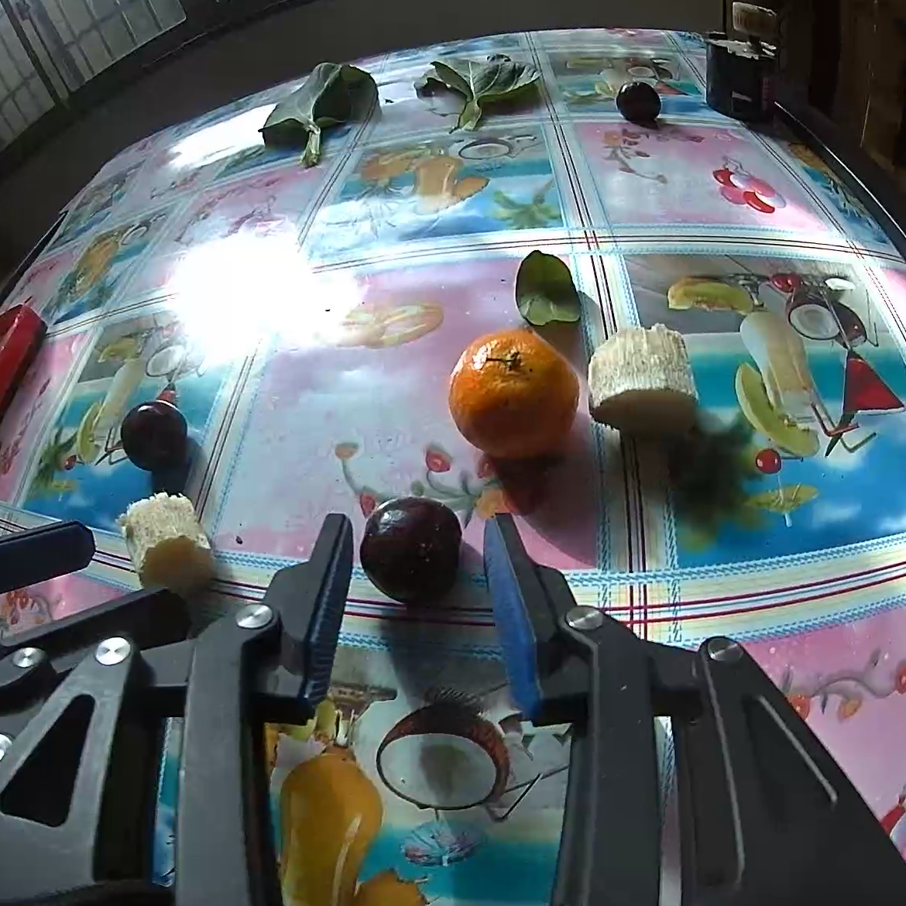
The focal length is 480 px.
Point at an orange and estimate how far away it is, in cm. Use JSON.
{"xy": [511, 386], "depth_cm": 12.1}
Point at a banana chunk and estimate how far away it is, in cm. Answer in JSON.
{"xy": [640, 376], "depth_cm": 11.3}
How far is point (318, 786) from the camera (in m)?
0.098
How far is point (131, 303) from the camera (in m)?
0.262
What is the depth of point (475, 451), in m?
0.147
